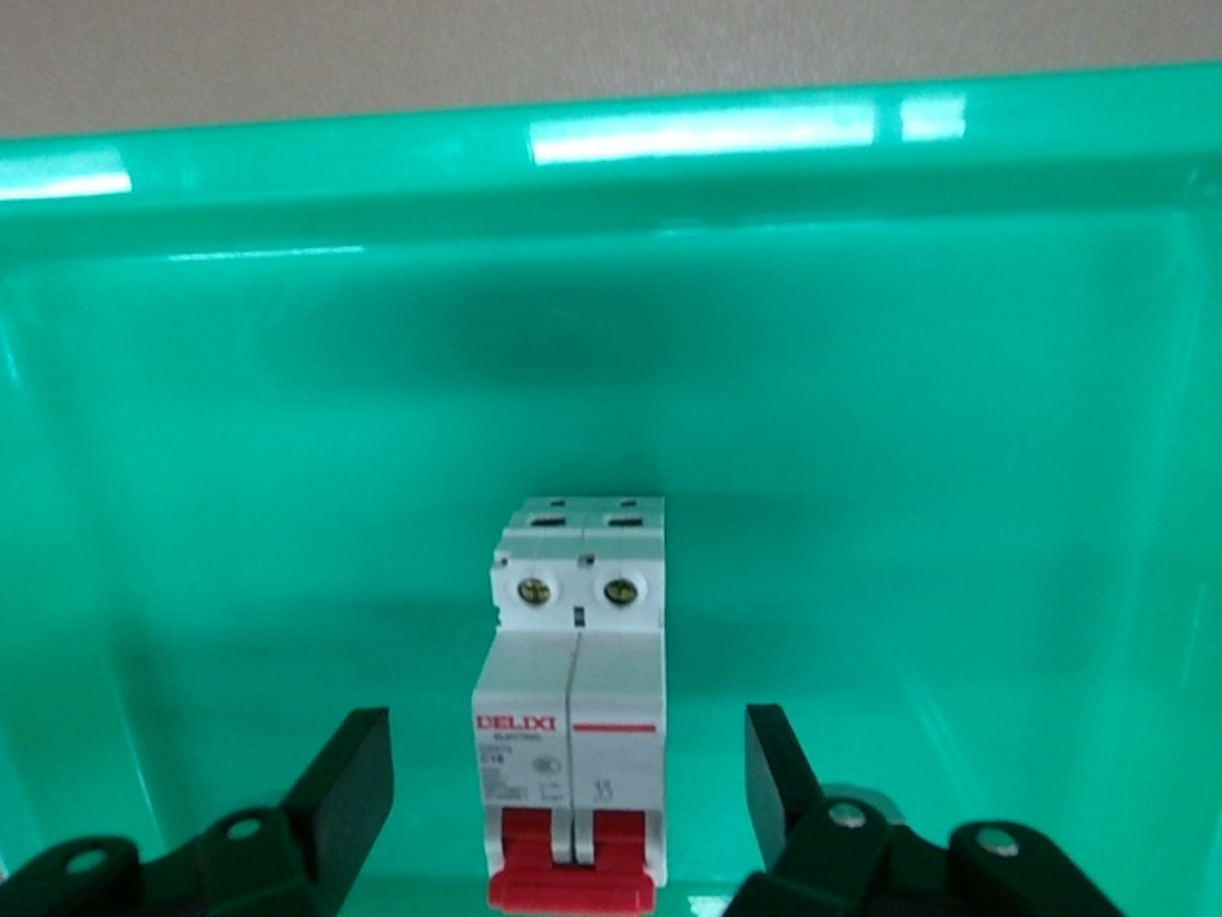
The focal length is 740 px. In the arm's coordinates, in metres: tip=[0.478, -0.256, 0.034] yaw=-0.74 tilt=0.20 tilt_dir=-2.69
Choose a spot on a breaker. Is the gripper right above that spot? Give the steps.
Breaker: pixel (573, 736)
Going straight down, the gripper lands at: (566, 730)
Gap right in the picture ≈ 0.005 m
Gap up in the picture ≈ 0.017 m
Picture right, in the arm's axes = (cos(yaw), sin(yaw)) = (cos(-0.74), sin(-0.74)) = (0.738, -0.674)
Picture up, in the arm's axes = (-sin(yaw), cos(yaw)) = (0.674, 0.738)
Move = gap right * picture right + gap up * picture up = 0.005 * (0.738, -0.674) + 0.017 * (0.674, 0.738) = (0.015, 0.009) m
New position = tip + move = (0.478, -0.256) + (0.015, 0.009) = (0.493, -0.247) m
Distance to move = sqrt(0.015^2 + 0.009^2) = 0.017 m
Lined up (within 0.02 m)? 0.017 < 0.02, so yes
